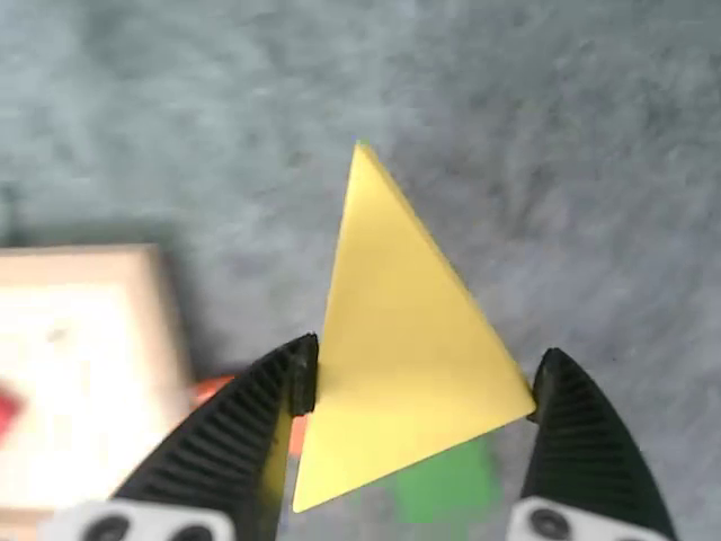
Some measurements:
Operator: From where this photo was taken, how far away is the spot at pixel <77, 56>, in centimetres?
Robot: 14.0 centimetres
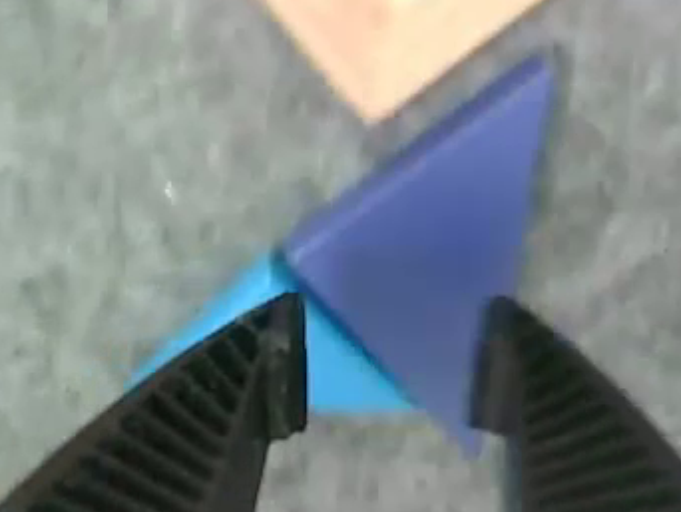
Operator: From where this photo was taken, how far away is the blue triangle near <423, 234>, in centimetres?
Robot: 12.9 centimetres
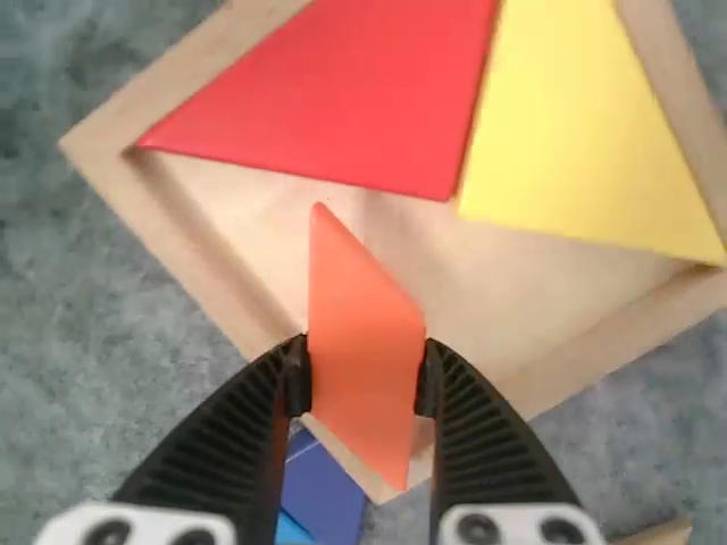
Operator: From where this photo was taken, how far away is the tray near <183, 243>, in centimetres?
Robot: 12.3 centimetres
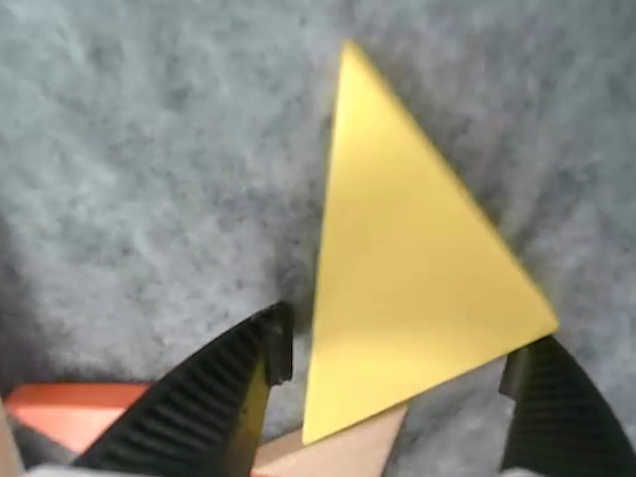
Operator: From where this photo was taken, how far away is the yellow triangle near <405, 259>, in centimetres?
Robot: 9.8 centimetres
